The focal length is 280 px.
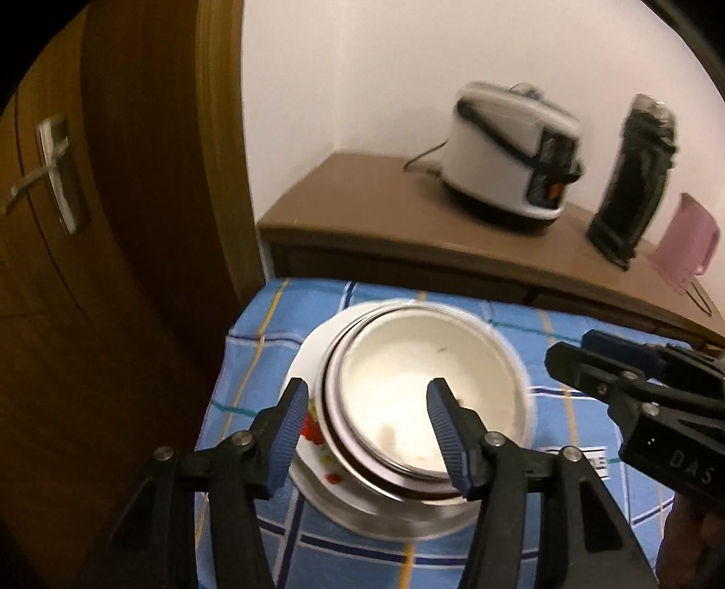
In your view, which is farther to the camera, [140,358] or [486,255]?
[140,358]

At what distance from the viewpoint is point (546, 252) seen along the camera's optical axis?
0.328 meters

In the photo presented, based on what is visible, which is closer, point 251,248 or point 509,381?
point 509,381

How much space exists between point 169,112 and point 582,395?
48.3cm

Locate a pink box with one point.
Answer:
(683,239)

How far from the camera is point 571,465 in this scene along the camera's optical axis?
0.181ft

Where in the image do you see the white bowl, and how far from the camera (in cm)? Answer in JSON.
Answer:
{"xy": [421, 362], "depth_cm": 17.8}

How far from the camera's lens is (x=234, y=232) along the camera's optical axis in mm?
264

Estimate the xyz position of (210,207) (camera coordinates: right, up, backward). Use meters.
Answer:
(-0.144, 0.097, -0.218)

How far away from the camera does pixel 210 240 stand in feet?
0.806

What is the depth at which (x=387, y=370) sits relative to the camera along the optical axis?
171 mm

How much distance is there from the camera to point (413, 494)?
0.101 metres

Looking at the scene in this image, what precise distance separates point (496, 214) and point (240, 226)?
12.96 inches

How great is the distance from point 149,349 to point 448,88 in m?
0.788

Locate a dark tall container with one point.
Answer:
[635,181]

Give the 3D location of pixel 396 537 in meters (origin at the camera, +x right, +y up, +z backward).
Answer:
(0.020, -0.143, -0.134)

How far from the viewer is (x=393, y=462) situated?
10.7cm

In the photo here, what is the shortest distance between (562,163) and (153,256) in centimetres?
54.9

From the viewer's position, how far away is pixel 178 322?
363 mm

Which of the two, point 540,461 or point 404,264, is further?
point 404,264
